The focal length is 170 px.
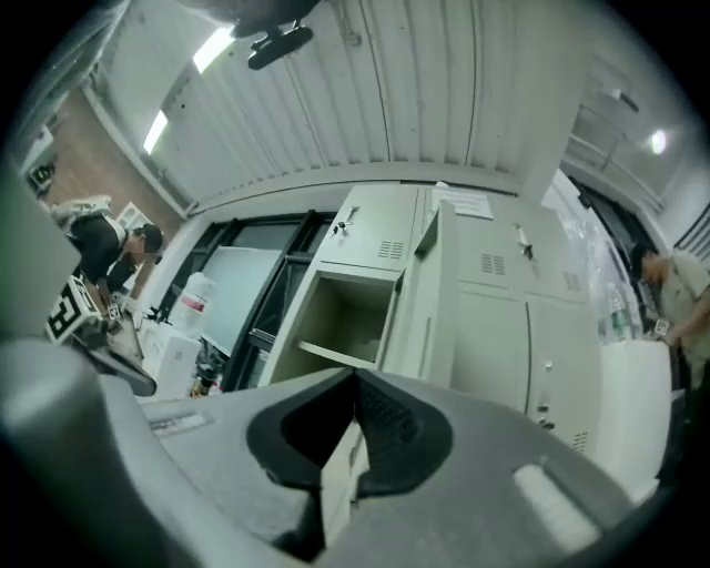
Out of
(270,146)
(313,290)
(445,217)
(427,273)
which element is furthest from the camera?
(270,146)

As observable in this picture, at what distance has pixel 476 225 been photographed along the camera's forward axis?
18.08 inches

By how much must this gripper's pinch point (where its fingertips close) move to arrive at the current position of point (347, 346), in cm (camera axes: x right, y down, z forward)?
(-2.7, 23.7, 62.5)

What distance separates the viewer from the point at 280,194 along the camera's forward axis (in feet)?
6.135

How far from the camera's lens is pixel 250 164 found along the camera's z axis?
1.828 m

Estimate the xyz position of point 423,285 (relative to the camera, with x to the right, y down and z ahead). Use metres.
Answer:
(0.107, 0.004, 0.252)

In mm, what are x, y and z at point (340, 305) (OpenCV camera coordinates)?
(-69, 102, 742)

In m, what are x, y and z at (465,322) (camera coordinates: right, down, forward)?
(0.250, 0.090, 0.335)

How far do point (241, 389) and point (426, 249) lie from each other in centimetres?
182.0

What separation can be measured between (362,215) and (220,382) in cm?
169.5

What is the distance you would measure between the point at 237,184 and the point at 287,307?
235.8cm

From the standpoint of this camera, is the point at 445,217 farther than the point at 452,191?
No

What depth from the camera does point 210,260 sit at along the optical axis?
7.233 feet

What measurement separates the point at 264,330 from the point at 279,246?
1.068 m

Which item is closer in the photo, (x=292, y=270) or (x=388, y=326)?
(x=388, y=326)

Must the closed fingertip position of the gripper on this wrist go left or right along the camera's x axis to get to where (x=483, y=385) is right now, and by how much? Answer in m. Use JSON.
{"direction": "right", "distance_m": 0.268}

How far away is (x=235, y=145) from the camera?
5.116 feet

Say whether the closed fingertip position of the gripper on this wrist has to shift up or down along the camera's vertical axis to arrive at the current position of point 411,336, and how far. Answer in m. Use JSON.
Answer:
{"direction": "down", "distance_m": 0.025}

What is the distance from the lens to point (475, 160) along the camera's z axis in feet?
3.784

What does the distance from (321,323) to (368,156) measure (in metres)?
1.736

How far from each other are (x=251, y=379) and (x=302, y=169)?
7.922 feet

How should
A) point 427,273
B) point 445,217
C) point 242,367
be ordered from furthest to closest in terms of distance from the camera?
point 242,367
point 427,273
point 445,217

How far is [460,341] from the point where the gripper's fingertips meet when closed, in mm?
326

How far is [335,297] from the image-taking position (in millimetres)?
682

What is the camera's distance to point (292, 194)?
183.6 cm

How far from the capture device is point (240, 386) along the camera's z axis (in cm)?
120.1

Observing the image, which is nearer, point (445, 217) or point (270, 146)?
point (445, 217)
